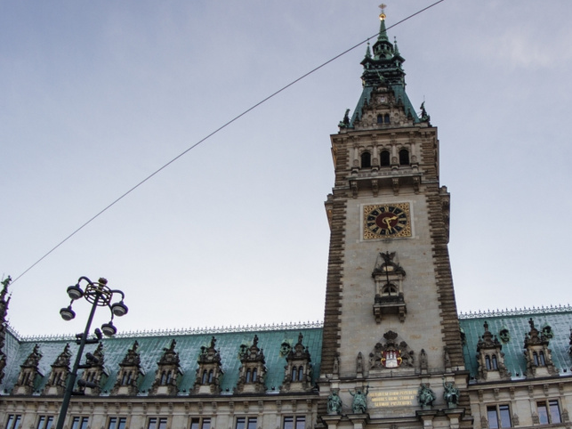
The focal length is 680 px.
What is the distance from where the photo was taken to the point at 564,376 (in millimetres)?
34509

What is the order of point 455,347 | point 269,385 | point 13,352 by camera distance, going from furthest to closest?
point 13,352, point 269,385, point 455,347

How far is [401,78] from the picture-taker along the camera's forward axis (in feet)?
172

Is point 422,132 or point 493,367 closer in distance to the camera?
point 493,367

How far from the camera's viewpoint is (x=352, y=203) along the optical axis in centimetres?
4167

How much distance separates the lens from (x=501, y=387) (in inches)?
1378

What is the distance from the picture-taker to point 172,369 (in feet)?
142

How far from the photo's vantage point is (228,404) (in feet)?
131

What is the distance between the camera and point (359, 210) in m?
41.3

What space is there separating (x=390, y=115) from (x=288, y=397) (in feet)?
65.3

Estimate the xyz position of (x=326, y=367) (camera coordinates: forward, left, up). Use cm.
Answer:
(3515, -222, -810)

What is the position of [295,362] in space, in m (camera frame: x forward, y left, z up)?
(40.61, -0.69, -9.03)

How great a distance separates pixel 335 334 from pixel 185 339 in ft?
50.9

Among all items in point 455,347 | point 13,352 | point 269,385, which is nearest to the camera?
point 455,347

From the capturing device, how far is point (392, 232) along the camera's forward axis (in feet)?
131

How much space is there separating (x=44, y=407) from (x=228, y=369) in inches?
437

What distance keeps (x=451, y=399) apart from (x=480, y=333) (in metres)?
10.7

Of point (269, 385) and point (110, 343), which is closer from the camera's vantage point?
point (269, 385)

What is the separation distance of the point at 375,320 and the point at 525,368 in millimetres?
9293

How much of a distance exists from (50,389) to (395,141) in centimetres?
2691

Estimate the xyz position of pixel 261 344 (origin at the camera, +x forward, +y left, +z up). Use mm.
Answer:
(46006, 1475, -8940)

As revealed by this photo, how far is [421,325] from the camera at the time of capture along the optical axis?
35649 mm

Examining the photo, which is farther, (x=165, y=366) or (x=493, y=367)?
(x=165, y=366)
